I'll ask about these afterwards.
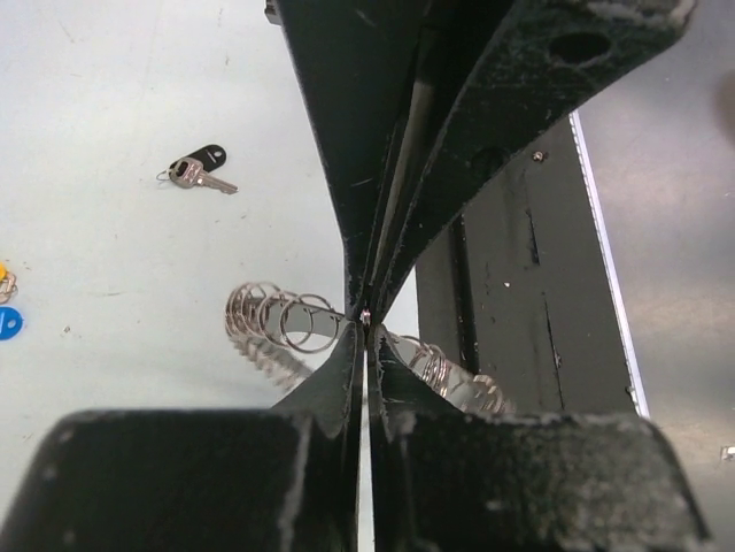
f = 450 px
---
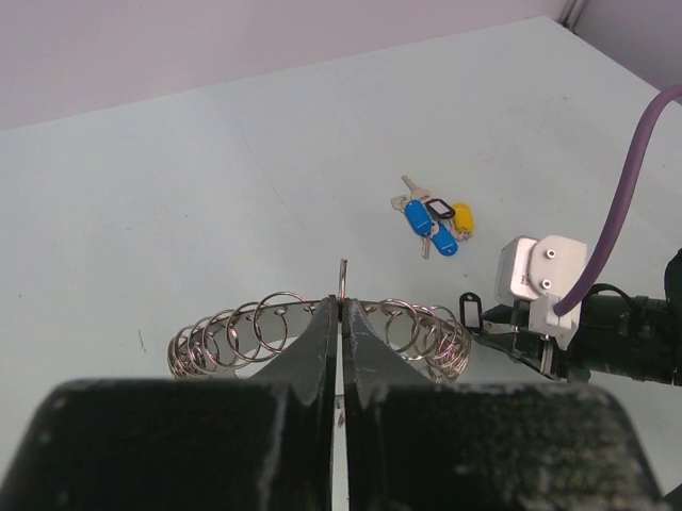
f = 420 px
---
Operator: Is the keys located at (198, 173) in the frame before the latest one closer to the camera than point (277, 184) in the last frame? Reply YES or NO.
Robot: YES.
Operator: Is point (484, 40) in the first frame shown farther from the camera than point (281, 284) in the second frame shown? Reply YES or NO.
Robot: NO.
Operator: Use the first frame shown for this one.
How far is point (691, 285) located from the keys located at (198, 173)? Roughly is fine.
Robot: Roughly 42 cm.
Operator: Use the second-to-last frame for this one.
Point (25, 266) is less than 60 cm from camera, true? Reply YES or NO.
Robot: YES.
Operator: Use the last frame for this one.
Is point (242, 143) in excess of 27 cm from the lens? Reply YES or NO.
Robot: YES.
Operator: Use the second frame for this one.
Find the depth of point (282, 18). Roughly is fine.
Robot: Roughly 60 cm.
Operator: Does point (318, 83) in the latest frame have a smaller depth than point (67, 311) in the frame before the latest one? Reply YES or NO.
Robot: NO.
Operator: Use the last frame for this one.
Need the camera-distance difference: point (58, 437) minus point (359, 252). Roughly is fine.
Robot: Roughly -43 cm.
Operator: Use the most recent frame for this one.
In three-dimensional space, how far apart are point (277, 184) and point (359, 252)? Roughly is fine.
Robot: Roughly 14 cm.
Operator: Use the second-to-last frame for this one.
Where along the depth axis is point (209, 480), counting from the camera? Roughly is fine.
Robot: Roughly 3 cm.
